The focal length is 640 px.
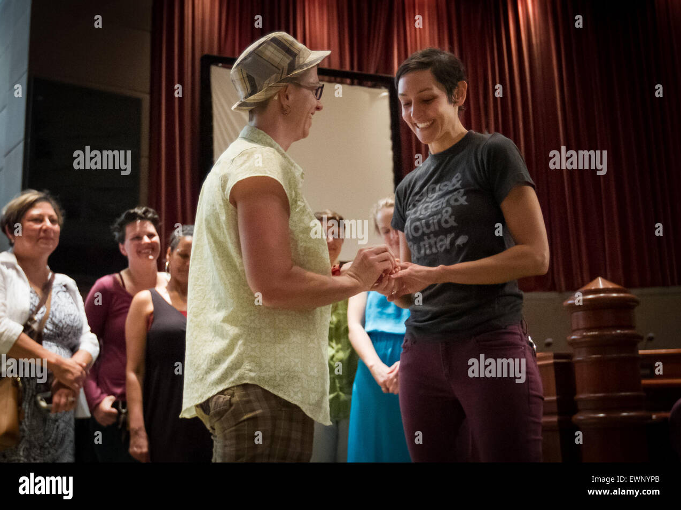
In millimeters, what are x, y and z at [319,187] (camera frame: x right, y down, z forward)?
(-122, -395, 3728)

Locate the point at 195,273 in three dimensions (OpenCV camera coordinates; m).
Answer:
(-0.27, 0.03, 1.17)

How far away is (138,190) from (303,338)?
259 cm

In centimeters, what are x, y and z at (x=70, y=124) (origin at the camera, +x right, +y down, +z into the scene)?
(-140, -68, 331)

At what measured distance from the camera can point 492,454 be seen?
122 cm

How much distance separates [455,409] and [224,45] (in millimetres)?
3084

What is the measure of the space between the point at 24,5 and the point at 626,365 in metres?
3.39

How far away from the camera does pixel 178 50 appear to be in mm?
3678

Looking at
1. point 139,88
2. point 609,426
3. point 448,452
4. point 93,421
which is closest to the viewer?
point 448,452

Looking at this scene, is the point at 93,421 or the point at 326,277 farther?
the point at 93,421

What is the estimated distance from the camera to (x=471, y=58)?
13.7 feet

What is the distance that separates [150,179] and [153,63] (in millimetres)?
702

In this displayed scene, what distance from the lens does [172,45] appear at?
3676mm

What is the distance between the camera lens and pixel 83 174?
10.7ft

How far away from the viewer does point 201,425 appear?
6.69 feet

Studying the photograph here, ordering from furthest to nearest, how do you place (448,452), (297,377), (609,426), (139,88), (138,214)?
(139,88), (138,214), (609,426), (448,452), (297,377)

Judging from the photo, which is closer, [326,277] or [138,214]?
[326,277]

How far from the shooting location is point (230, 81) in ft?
12.2

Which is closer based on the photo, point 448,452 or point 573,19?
point 448,452

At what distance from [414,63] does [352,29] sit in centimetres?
276

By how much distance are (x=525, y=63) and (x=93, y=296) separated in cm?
308

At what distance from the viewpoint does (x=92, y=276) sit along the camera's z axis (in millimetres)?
3175

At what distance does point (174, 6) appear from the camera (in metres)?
3.74
